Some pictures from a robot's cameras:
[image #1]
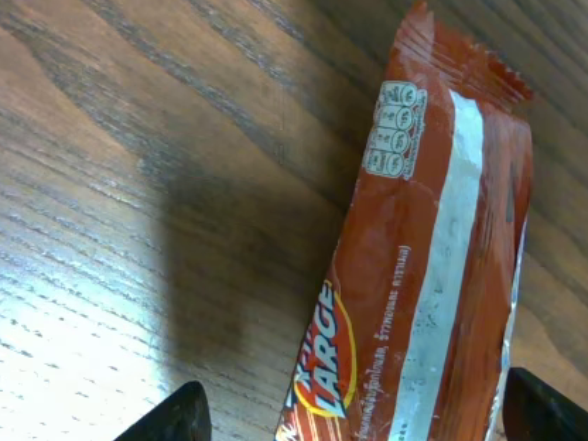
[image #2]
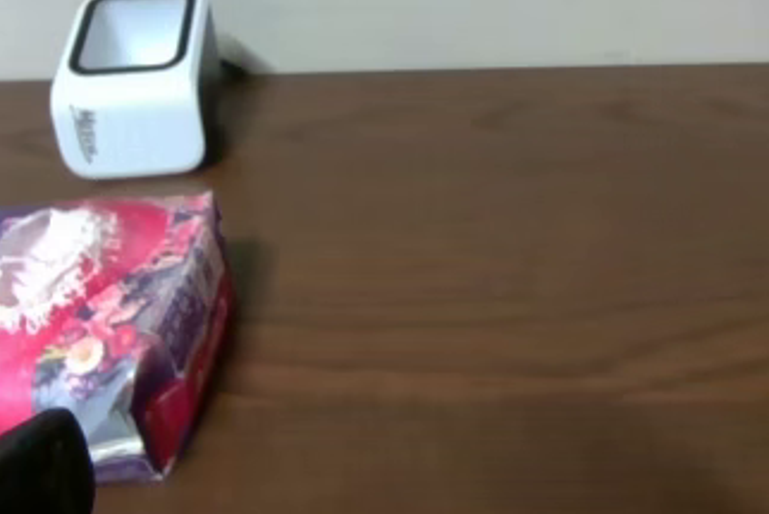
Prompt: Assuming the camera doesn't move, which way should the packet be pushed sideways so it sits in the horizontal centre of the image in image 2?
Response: right

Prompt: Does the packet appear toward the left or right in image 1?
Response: right

